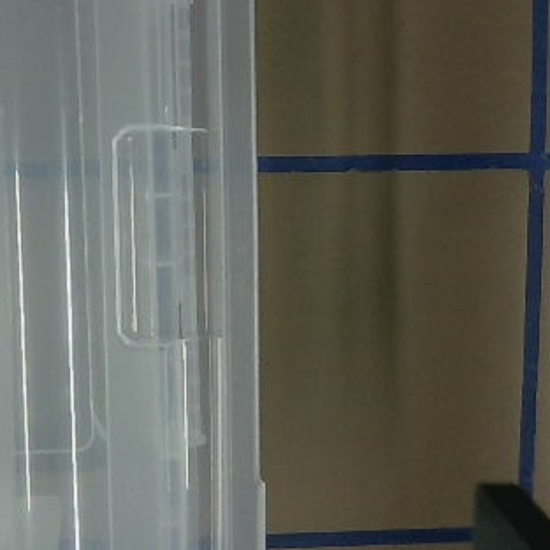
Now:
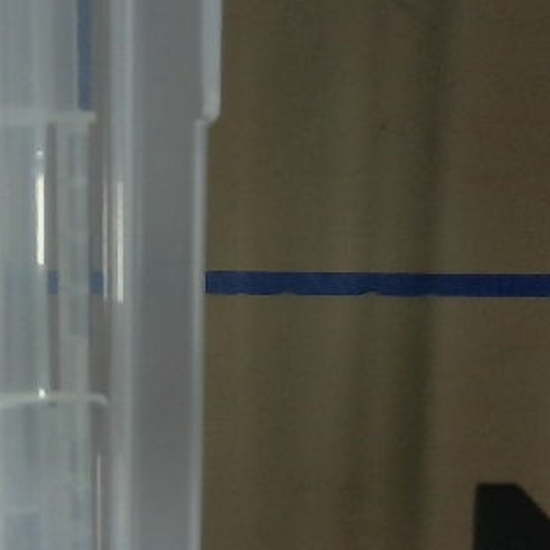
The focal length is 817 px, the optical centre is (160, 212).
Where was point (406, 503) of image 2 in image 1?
[385, 320]
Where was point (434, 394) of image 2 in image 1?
[401, 240]
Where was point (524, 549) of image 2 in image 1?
on the gripper
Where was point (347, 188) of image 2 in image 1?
[333, 97]
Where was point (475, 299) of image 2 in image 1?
[425, 172]
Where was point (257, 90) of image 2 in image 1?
[270, 32]
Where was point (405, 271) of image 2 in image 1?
[375, 154]
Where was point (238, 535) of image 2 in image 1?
[268, 346]
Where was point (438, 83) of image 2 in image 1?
[391, 24]
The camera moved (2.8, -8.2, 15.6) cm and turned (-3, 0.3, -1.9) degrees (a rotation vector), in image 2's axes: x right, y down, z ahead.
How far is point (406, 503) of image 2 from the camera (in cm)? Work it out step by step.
Match in image 1: (385, 320)
Lens distortion: small
Without the rotation = (385, 320) rotated by (3, -0.3, 1.9) degrees = (376, 284)
Parallax in y = 284 - 503 = -219 px
Pixels from centre = 284 - 212 = 72 px
Depth = (focal length * move down - pixels from centre * move ahead) / parallax = (817 * (-8.2) - 72 * 15.6) / (-219) = (-6699.4 - 1123.2) / (-219) = -7822.6 / (-219) = 35.7 cm
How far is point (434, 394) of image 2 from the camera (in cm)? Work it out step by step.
Match in image 1: (401, 240)
Lens distortion: small
Without the rotation = (401, 240) rotated by (3, -0.3, 1.9) degrees = (396, 205)
Parallax in y = 205 - 394 = -189 px
Pixels from centre = 205 - 212 = -7 px
Depth = (focal length * move down - pixels from centre * move ahead) / parallax = (817 * (-8.2) - (-7) * 15.6) / (-189) = (-6699.4 - (-109.2)) / (-189) = -6590.2 / (-189) = 34.9 cm
